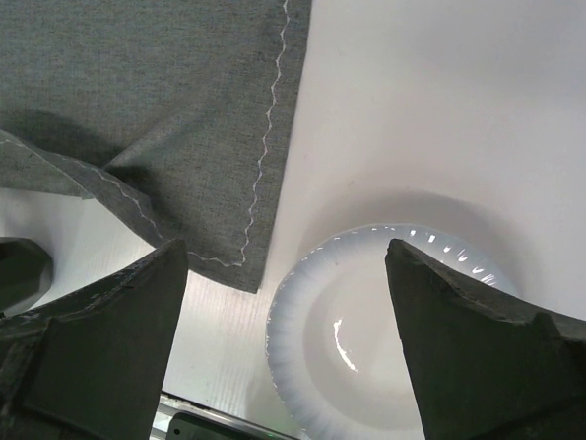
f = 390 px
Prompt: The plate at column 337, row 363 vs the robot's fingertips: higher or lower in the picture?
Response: Lower

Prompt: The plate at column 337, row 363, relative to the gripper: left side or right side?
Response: Right!

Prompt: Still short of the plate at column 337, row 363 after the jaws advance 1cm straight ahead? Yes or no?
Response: Yes

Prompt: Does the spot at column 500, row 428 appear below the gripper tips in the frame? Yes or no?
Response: Yes

